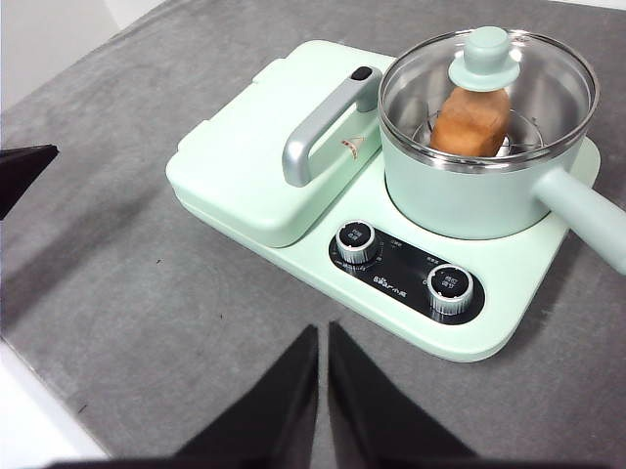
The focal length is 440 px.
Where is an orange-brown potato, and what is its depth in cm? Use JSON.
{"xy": [472, 121], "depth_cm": 33.4}
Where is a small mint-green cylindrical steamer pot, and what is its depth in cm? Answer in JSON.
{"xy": [466, 197], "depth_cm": 32.5}
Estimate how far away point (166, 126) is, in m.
0.64
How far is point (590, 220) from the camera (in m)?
0.29
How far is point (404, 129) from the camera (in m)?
0.38
